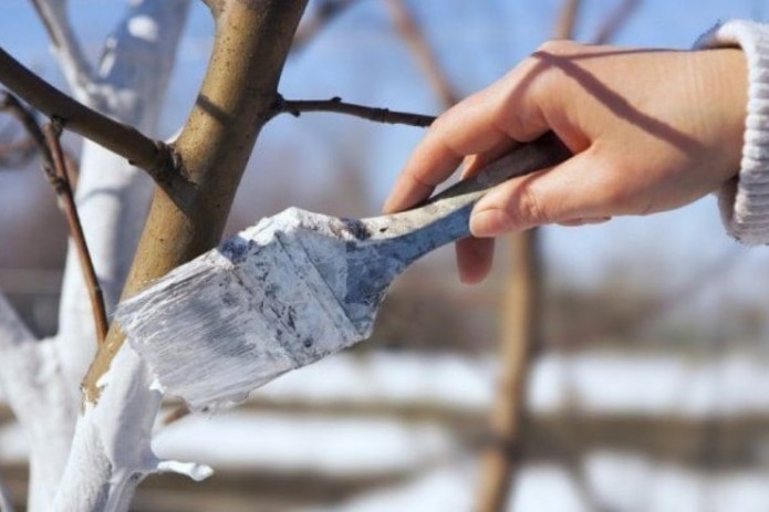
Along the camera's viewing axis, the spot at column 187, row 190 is 0.767 meters out.
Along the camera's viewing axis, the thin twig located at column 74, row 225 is 0.844 meters out.
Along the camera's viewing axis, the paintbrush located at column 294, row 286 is 0.726 meters out.
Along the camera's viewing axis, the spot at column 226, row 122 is 0.766 meters out.
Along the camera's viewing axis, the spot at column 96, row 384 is 0.790 meters out.
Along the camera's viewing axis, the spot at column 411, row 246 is 0.748 meters out.
